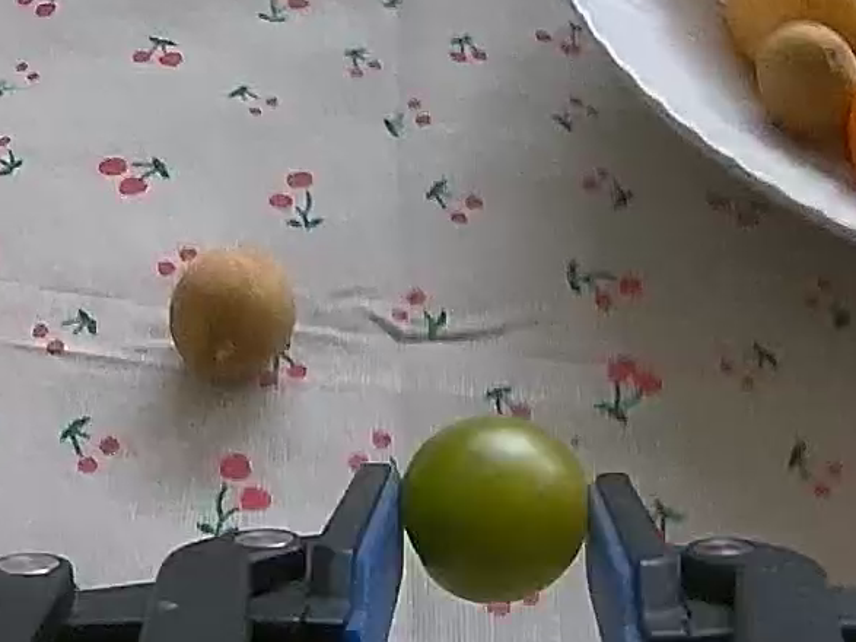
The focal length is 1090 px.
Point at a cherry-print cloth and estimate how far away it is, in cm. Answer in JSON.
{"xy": [231, 63], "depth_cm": 28.7}
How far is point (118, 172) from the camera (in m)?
0.26
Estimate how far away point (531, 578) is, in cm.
14.5
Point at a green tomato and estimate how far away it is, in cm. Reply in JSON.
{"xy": [496, 508], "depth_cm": 14.3}
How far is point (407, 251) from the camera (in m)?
0.25
